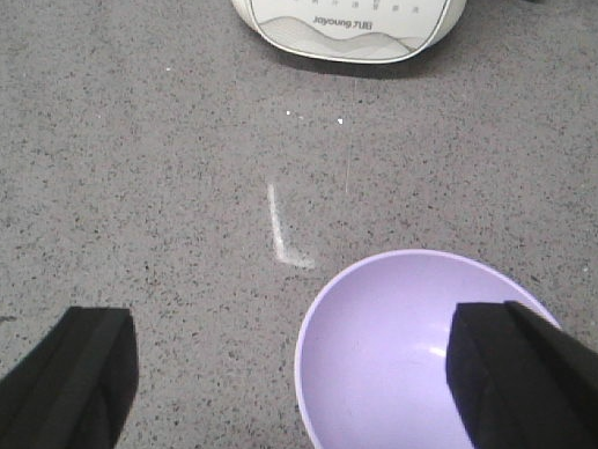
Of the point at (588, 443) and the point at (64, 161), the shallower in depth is the point at (588, 443).
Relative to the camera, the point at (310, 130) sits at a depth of 0.437 meters.
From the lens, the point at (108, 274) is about 0.356 meters away.
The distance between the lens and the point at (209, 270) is 0.361 meters.
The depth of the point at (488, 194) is 0.409 meters.
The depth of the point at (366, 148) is 0.429 meters.
